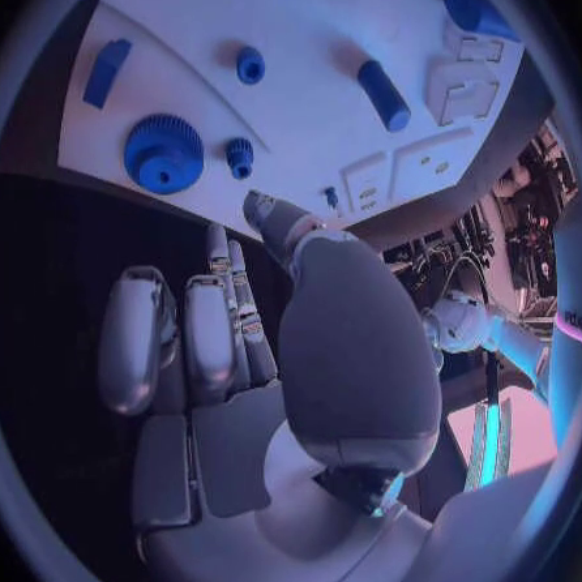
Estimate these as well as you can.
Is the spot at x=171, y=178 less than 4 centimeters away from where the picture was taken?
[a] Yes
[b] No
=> b
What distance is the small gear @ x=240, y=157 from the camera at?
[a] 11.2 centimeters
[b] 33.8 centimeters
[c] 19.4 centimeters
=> a
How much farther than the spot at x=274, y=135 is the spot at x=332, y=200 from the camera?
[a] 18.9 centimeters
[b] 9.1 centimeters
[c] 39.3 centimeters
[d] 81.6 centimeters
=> b
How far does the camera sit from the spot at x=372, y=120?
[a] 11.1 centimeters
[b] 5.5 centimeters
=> a
